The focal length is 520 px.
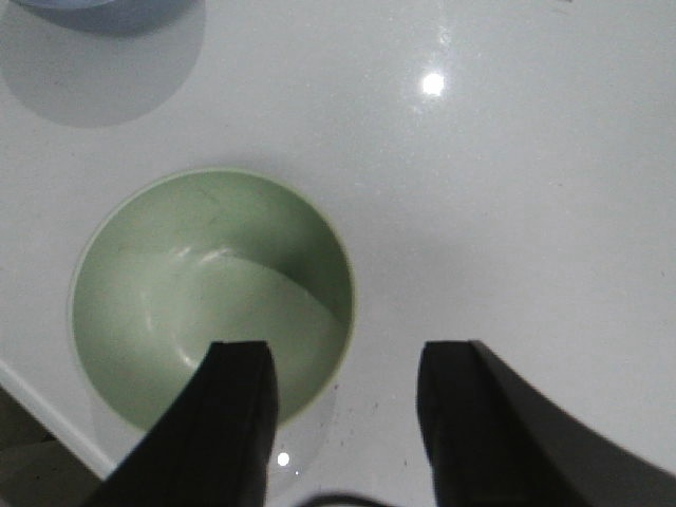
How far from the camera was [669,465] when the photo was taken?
27.5 centimetres

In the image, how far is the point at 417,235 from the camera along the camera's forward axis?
1.000 ft

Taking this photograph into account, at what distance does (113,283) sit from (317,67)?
0.585 feet

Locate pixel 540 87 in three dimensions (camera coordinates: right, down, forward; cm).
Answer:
(12.7, -9.5, 32.3)

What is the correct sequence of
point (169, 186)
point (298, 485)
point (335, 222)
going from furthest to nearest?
point (335, 222)
point (298, 485)
point (169, 186)

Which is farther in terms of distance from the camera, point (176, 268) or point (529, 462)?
point (176, 268)

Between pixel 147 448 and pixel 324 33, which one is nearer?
pixel 147 448

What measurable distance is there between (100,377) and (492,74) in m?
0.277

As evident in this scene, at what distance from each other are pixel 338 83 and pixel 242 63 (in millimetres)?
63

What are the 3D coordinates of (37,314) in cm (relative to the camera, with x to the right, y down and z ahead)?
(-16.9, 4.2, 29.9)

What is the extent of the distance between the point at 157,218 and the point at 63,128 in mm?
117

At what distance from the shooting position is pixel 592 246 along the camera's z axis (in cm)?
30.1

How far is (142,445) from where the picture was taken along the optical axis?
8.3 cm

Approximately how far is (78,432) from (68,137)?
0.568ft

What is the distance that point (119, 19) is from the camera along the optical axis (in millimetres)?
301

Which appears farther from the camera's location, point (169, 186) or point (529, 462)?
point (169, 186)

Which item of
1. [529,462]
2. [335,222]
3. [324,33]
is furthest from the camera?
[324,33]

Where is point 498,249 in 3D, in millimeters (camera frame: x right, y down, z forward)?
(95, 5, 302)

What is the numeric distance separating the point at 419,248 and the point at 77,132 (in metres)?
0.221

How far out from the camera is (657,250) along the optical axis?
30.0cm

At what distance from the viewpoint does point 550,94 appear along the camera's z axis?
32.2cm

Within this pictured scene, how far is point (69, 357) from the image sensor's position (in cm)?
29.2

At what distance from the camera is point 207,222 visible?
0.896 feet
